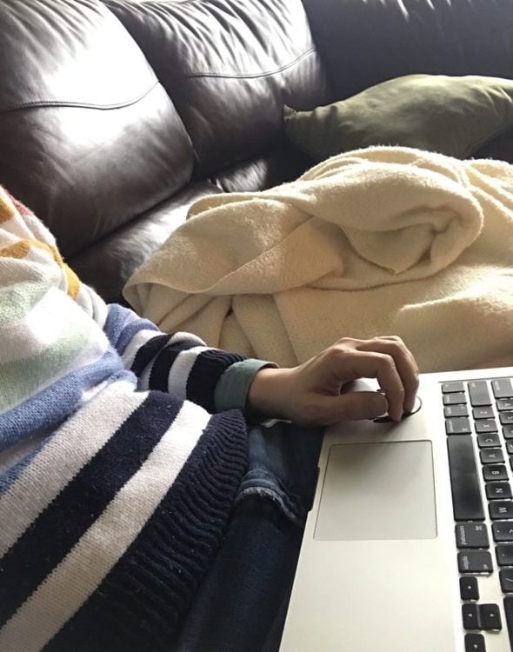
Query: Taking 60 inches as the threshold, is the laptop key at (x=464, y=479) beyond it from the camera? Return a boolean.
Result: false
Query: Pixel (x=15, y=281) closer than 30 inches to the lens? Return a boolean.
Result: false
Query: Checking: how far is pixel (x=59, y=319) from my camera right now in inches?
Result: 37.1
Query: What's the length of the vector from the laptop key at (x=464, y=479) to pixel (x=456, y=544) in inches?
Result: 2.7
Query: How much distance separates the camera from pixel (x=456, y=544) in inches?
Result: 31.6
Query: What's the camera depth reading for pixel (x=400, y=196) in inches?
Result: 45.3
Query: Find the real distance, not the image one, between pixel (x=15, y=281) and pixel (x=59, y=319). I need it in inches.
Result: 1.9
